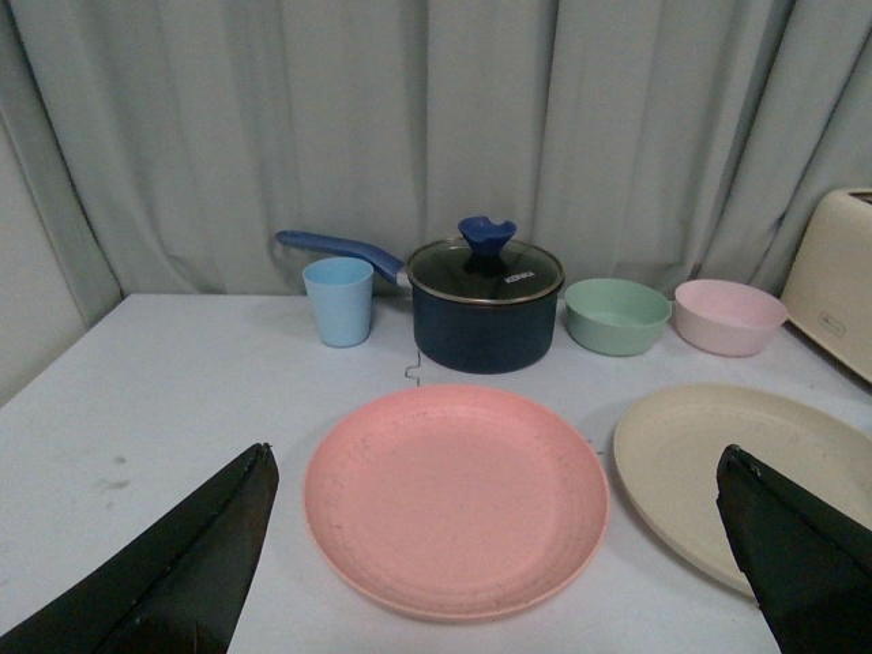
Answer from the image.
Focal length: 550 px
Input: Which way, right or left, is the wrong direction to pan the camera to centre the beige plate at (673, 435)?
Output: left
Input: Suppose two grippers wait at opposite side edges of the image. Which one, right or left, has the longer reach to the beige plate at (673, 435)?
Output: left
